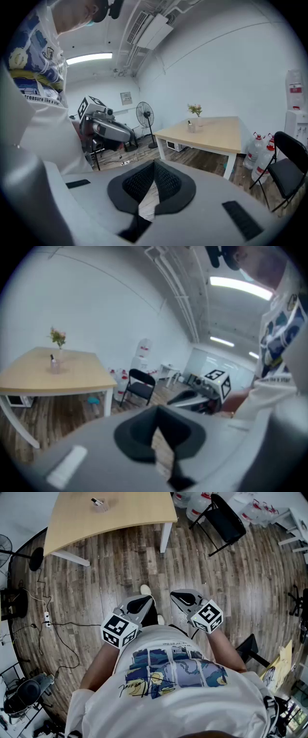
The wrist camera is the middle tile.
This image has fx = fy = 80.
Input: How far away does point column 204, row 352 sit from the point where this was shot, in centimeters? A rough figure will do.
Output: Roughly 458 cm
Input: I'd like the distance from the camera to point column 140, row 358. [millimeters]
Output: Roughly 1774 mm
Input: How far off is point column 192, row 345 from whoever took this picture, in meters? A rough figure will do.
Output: Roughly 5.17 m
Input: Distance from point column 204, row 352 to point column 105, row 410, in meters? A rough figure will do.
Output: Roughly 5.80 m
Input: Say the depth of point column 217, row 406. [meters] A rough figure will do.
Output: Roughly 0.15 m
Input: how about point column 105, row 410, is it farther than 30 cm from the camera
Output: Yes
